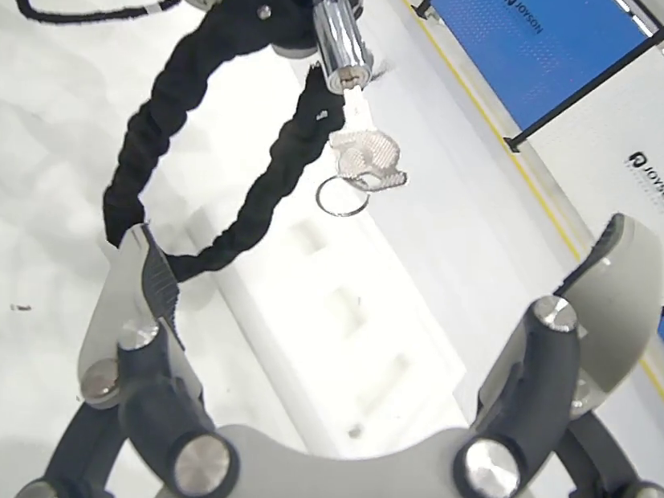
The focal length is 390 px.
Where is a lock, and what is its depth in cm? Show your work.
Position in the image: (342, 38)
Edge pixels: (318, 42), (359, 31)
Apparent size = √((359 - 318)² + (42 - 31)²) = 42 px
Real size ≈ 1.8 cm
Depth = focal length × real size / apparent size = 390 × 1.8 / 42 = 16.7 cm
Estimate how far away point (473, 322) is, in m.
1.530
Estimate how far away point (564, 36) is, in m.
2.800
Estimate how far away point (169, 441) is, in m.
0.064
